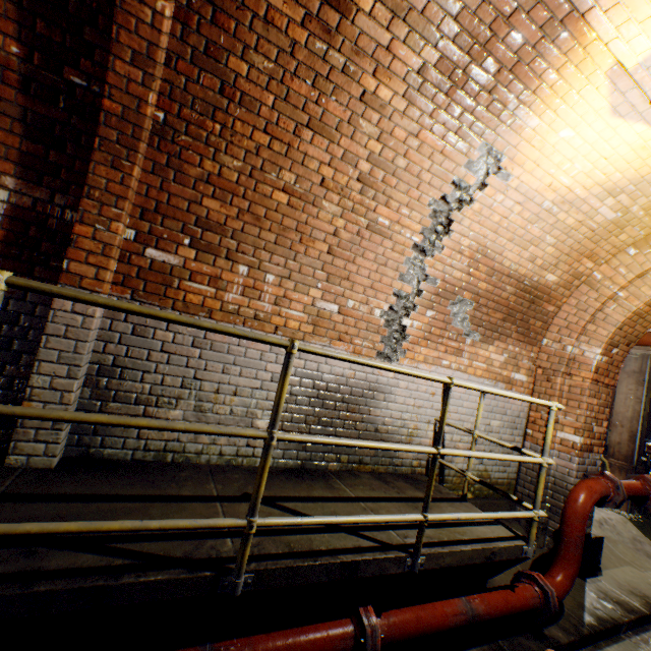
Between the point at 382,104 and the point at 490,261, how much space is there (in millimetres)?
2331

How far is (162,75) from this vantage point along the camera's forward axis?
2359mm

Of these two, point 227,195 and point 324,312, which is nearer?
point 227,195

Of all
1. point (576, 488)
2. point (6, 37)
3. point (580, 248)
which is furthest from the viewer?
point (580, 248)

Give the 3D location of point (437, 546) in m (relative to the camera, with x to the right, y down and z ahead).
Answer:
(0.84, 1.65, 2.43)

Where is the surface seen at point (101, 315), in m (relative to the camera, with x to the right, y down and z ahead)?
(-1.74, -0.07, 2.52)

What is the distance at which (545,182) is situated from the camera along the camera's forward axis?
346 cm

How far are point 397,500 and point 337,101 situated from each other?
3.60 meters

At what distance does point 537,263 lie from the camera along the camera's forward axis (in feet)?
14.1

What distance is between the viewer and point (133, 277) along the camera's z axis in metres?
2.65

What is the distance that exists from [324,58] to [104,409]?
3.22m

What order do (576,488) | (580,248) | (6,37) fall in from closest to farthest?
(6,37) → (576,488) → (580,248)

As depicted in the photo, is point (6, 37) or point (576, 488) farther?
point (576, 488)

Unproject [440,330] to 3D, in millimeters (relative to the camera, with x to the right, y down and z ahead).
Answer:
(1463, 58, 4125)

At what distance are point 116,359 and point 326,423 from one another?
2.06 metres

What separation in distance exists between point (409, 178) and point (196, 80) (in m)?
1.99

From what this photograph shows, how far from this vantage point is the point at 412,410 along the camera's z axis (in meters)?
4.02

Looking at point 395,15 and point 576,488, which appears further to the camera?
point 576,488

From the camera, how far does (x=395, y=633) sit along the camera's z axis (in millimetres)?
2205

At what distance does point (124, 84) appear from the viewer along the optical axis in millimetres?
2172

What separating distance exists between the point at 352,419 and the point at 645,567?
5.29 m

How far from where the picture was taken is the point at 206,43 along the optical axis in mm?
2303

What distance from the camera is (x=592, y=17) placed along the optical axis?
84.3 inches
